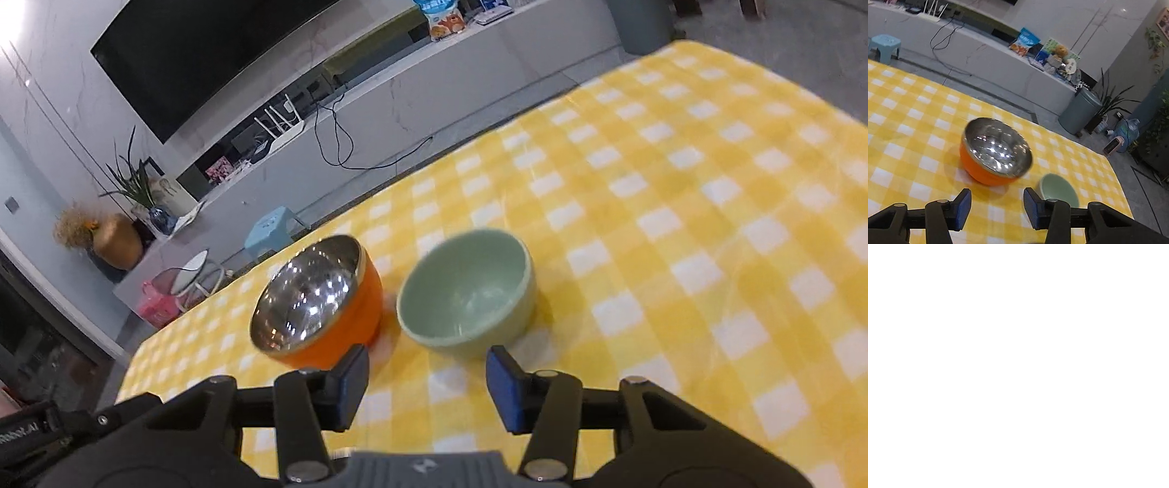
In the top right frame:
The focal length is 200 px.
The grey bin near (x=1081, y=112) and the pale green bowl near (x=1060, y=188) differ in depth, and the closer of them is the pale green bowl.
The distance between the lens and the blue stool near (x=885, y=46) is 0.98 m.
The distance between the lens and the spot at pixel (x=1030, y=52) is 1.77 m.
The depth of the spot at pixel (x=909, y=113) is 0.34 m.
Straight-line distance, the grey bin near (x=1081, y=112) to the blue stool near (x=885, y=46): 1.58 m.
